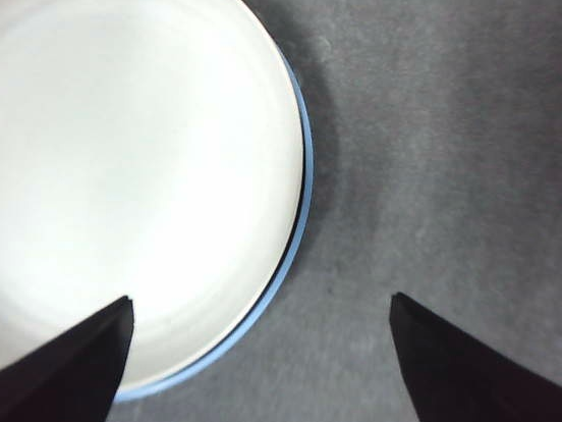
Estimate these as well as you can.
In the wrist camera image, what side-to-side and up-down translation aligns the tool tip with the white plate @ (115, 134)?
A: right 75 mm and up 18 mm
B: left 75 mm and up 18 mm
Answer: B
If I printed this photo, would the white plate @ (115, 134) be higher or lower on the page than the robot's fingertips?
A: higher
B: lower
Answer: A
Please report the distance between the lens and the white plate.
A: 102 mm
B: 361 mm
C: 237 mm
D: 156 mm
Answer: C
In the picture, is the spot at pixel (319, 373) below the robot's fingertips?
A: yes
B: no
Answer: A
